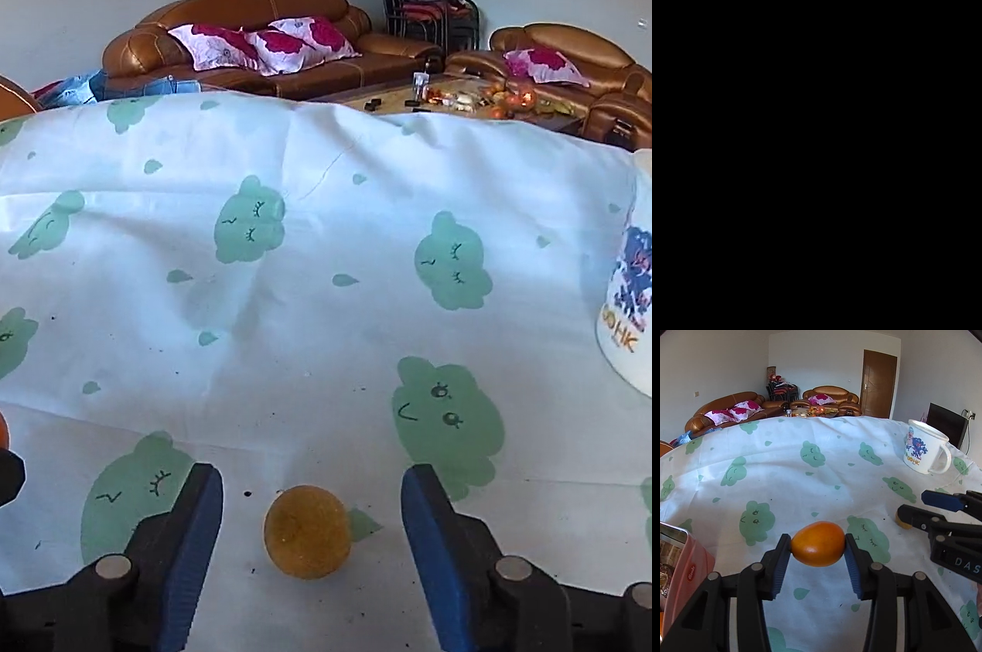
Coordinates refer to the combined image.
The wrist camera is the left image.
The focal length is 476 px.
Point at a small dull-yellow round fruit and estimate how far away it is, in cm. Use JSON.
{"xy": [308, 544], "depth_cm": 12.5}
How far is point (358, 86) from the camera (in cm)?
235.9
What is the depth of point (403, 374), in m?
0.194
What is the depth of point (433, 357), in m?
0.202
